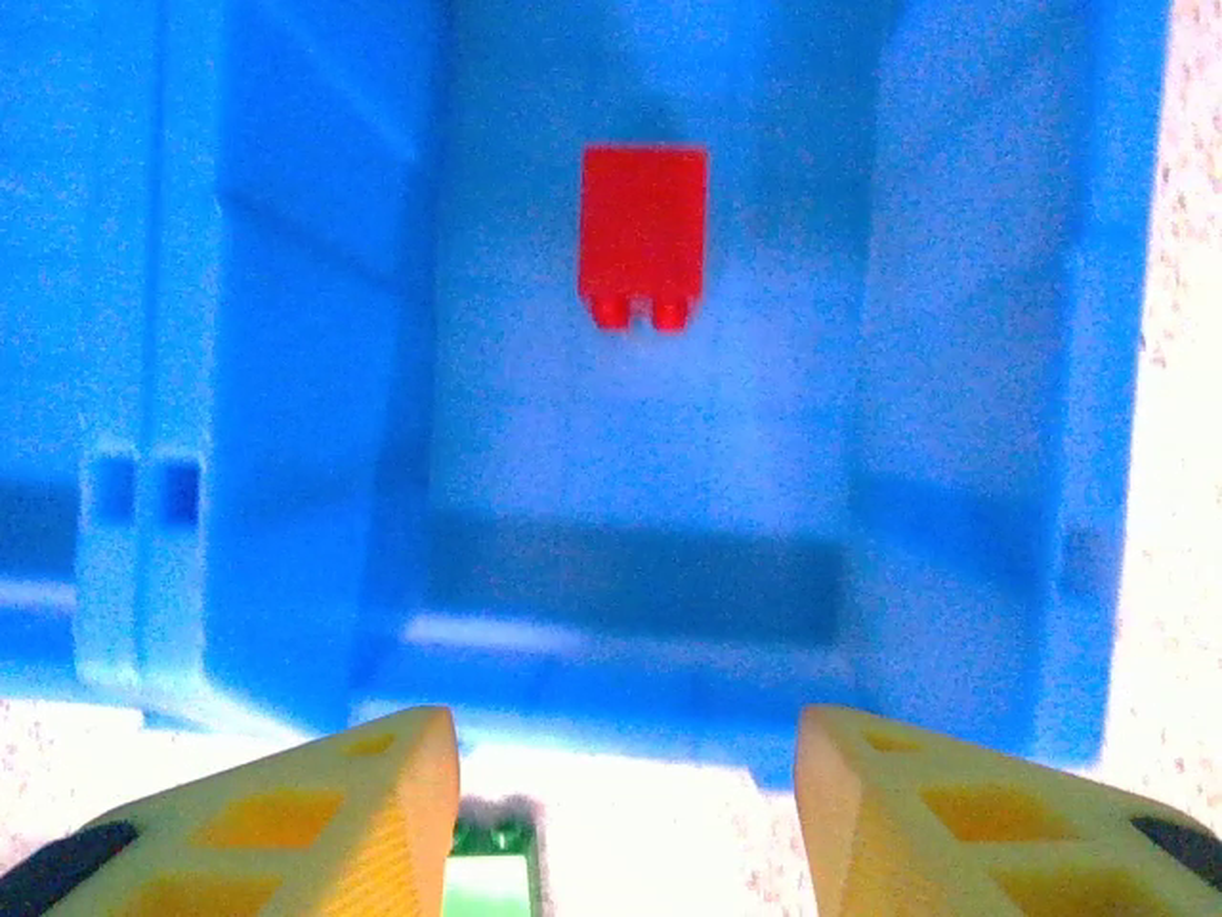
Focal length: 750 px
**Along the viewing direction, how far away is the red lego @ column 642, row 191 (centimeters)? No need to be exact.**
18 centimeters

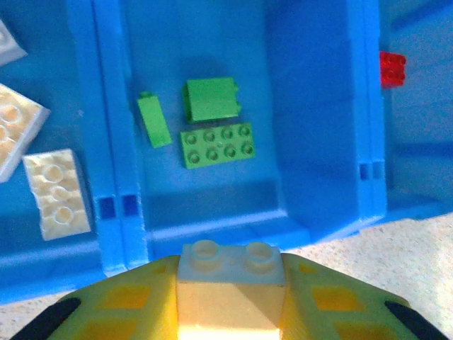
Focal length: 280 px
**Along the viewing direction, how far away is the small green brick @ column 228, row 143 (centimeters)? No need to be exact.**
24 centimeters

